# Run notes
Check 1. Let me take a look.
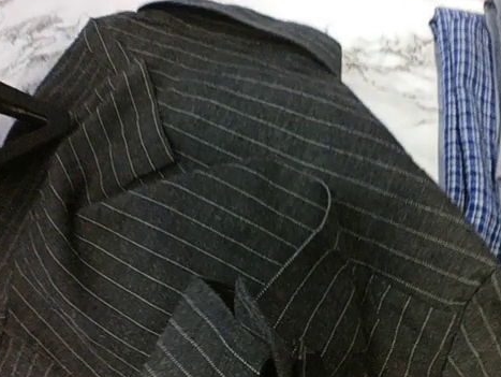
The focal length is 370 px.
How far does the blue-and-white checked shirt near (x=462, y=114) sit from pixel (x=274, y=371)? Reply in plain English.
The distance is about 167mm.
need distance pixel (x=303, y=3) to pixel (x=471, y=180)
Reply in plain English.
It's about 189mm.
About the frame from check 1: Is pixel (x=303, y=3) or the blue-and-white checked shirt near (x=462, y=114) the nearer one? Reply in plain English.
Going with the blue-and-white checked shirt near (x=462, y=114).
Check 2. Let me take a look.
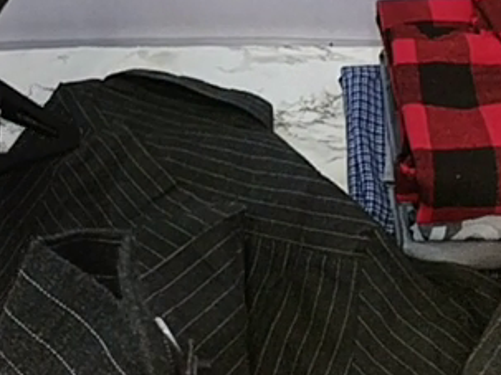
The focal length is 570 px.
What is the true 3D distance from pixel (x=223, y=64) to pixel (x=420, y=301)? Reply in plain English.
It comes to 302mm.
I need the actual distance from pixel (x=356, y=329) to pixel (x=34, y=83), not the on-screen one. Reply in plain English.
~401mm
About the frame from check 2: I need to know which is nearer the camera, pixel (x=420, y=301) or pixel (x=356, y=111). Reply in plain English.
pixel (x=420, y=301)
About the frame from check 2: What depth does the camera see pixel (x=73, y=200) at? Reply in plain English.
441mm from the camera.
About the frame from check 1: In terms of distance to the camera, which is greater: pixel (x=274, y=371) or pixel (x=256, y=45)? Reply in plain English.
The more distant is pixel (x=256, y=45).
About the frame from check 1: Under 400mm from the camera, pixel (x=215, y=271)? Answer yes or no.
yes
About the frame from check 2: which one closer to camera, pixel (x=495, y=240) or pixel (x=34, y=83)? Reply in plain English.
The closer one is pixel (x=495, y=240).
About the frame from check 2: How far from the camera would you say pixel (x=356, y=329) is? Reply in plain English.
Depth: 367mm.
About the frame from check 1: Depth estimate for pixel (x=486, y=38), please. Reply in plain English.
The depth is 191mm.
